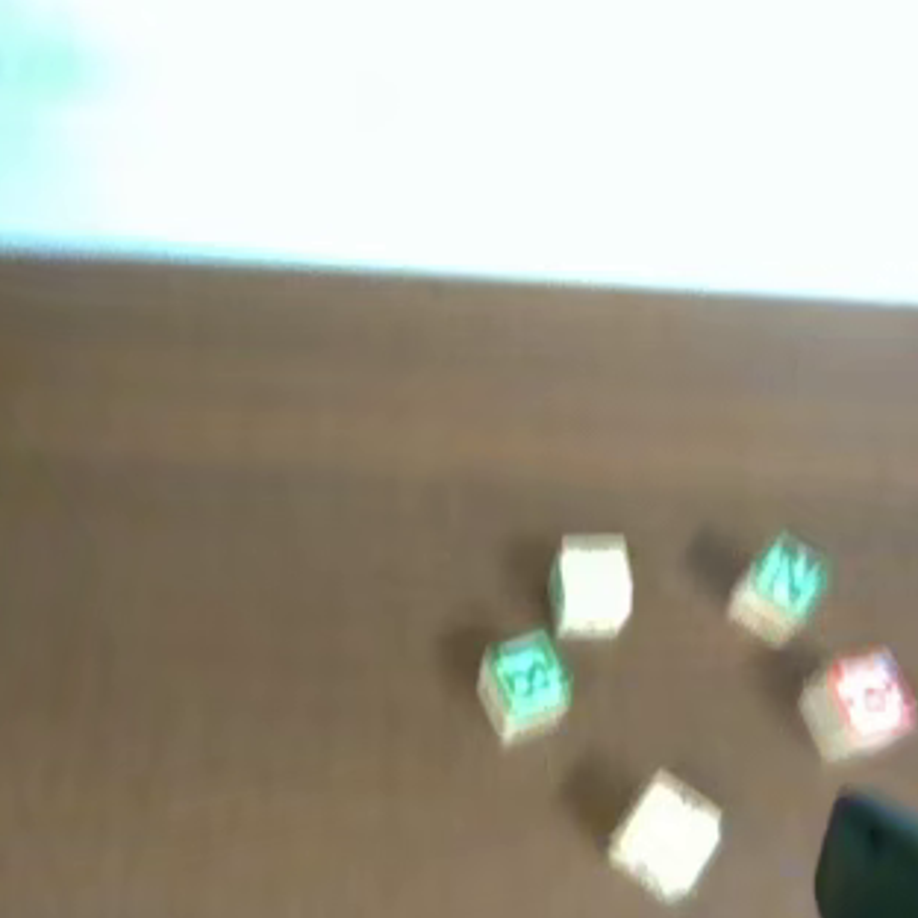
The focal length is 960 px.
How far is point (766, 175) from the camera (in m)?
0.518
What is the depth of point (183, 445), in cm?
52.8
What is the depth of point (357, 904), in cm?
40.5
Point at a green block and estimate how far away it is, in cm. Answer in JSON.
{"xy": [790, 572], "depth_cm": 45.9}
